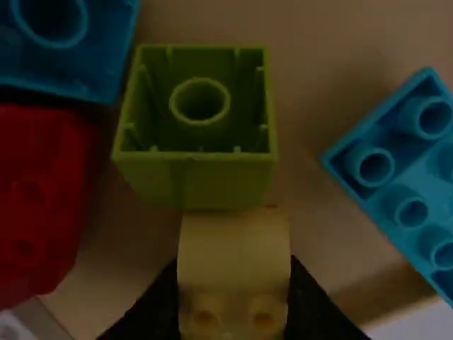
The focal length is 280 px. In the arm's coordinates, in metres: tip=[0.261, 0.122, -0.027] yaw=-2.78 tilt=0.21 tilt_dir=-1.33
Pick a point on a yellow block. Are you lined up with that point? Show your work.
Yellow block: pixel (233, 248)
Where the gripper would land: (233, 273)
Error right in the picture ~ 0.000 m
Error up in the picture ~ 0.019 m
Picture right, in the arm's axes = (cos(yaw), sin(yaw)) = (cos(-2.78), sin(-2.78)) = (-0.935, -0.354)
Picture up, in the arm's axes = (-sin(yaw), cos(yaw)) = (0.354, -0.935)
Move = error right * picture right + error up * picture up = 0.000 * (-0.935, -0.354) + 0.019 * (0.354, -0.935) = (0.007, -0.018) m
New position = tip + move = (0.261, 0.122) + (0.007, -0.018) = (0.268, 0.104) m
Distance to move = sqrt(0.007**2 + (-0.018)**2) = 0.019 m
Lined up (within 0.02 m)? 0.019 < 0.02, so yes
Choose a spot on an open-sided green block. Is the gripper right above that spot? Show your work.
Open-sided green block: pixel (195, 171)
Where the gripper would land: (233, 273)
Error right in the picture ~ -0.009 m
Error up in the picture ~ 0.044 m
Picture right, in the arm's axes = (cos(yaw), sin(yaw)) = (cos(-2.78), sin(-2.78)) = (-0.935, -0.354)
Picture up, in the arm's axes = (-sin(yaw), cos(yaw)) = (0.354, -0.935)
Move = error right * picture right + error up * picture up = -0.009 * (-0.935, -0.354) + 0.044 * (0.354, -0.935) = (0.024, -0.038) m
New position = tip + move = (0.261, 0.122) + (0.024, -0.038) = (0.285, 0.084) m
Distance to move = sqrt(0.024**2 + (-0.038)**2) = 0.045 m
Lined up (within 0.02 m)? 0.045 >= 0.02, so no
